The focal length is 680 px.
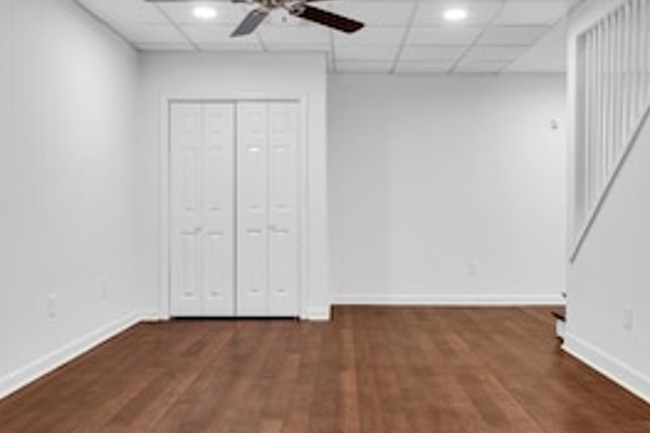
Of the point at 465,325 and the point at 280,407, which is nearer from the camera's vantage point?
the point at 280,407

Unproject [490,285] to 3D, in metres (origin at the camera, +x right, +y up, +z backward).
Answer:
(1.86, -0.77, -7.60)

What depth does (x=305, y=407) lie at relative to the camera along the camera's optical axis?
3.70m

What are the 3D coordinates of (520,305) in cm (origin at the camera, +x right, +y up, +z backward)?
(218, -98, -755)

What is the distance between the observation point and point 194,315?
21.8 feet

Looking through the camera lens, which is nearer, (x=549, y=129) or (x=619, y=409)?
(x=619, y=409)

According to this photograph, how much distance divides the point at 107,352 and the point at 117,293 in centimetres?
89

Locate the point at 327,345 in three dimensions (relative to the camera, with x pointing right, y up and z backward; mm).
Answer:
(30, -1004, -5393)

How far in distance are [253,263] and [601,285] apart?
3324 mm

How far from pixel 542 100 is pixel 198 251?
410 cm

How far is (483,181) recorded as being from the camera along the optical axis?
299 inches

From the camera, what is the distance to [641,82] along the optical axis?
399 cm

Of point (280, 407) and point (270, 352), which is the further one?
point (270, 352)

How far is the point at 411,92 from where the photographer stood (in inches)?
299

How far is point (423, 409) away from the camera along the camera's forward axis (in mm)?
3664

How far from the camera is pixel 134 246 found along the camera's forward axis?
642 cm

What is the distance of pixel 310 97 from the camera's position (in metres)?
6.56

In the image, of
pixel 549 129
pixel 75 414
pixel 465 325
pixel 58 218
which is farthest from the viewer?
pixel 549 129

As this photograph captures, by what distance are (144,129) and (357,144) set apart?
91.2 inches

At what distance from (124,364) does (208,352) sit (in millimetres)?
642

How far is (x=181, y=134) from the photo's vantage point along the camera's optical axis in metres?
6.62

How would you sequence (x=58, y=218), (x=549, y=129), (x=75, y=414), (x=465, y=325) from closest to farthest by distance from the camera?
(x=75, y=414)
(x=58, y=218)
(x=465, y=325)
(x=549, y=129)

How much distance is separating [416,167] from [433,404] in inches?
164
